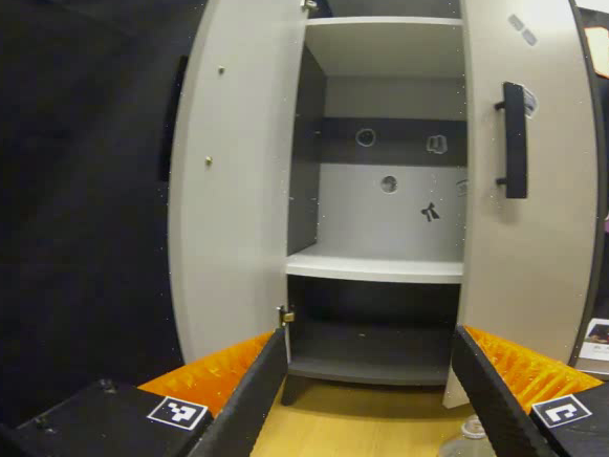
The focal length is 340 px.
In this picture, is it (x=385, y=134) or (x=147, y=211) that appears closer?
(x=385, y=134)

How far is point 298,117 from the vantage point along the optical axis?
553 millimetres

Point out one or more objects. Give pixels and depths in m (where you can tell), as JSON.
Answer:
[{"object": "table", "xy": [341, 453]}, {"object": "cabinet", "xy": [383, 159], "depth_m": 0.725}]

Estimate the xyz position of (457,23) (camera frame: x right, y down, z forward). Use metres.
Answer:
(0.233, -0.376, 0.414)

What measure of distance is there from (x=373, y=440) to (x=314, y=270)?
1.200ft

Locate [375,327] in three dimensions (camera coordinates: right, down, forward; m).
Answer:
(0.149, 0.256, 0.725)

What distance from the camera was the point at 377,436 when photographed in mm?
487

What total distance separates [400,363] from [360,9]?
2.746 feet

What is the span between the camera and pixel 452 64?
1.879 feet

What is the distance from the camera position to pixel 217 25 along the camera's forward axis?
0.743 ft

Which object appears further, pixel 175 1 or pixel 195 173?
pixel 175 1

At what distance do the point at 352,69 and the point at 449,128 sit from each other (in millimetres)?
267

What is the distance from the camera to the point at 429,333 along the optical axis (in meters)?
0.672

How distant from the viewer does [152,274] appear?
109.4 centimetres

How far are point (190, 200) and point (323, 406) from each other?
1.873 feet

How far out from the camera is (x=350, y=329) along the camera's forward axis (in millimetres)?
711

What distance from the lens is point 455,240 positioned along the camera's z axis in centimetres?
71.6

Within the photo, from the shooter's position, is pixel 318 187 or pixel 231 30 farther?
pixel 318 187
